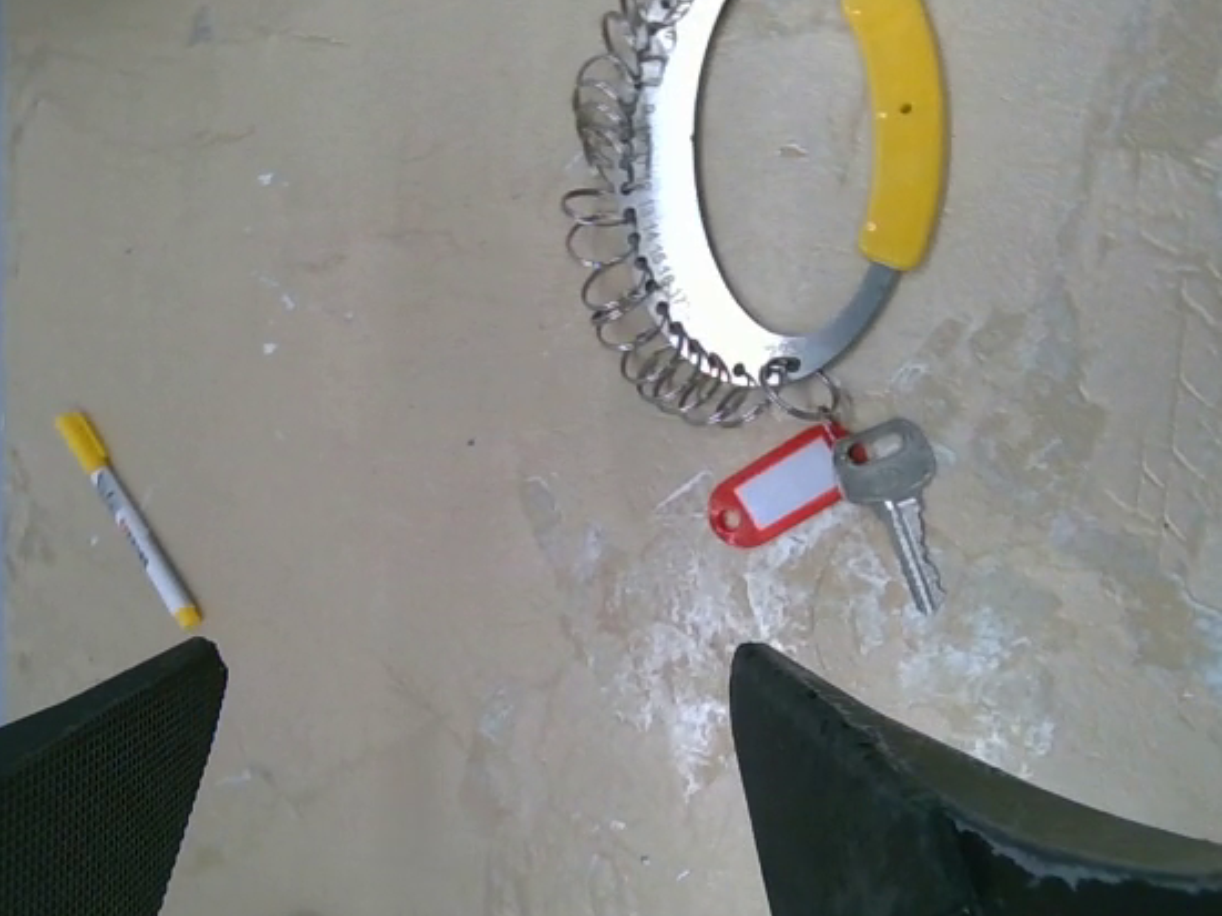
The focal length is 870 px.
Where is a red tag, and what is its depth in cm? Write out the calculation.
Location: (775, 493)
Edge pixels: (712, 528), (832, 460)
Span in pixels = sqrt((832 - 712)^2 + (528 - 460)^2) = 138 px
True span: about 4.0 cm
Depth = focal length * true span / span in pixels = 870 * 4.0 / 138 = 25.2 cm
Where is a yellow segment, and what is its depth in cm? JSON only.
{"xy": [76, 431], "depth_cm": 43.8}
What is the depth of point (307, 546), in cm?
36.0
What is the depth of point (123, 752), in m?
0.105
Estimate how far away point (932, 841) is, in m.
0.074
